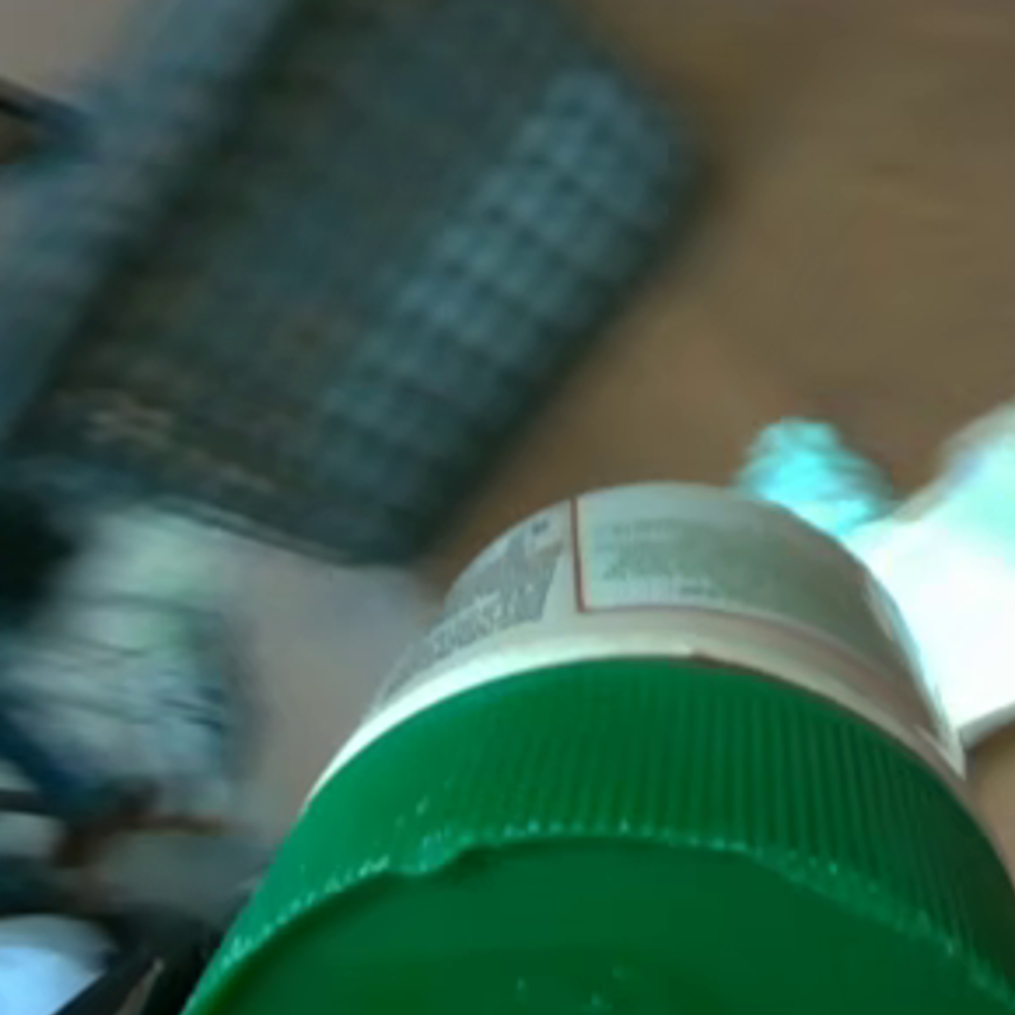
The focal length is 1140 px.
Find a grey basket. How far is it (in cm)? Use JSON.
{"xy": [337, 236], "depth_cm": 57.1}
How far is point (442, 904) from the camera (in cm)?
7.0
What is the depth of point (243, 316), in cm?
57.5
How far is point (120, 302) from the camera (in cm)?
54.0
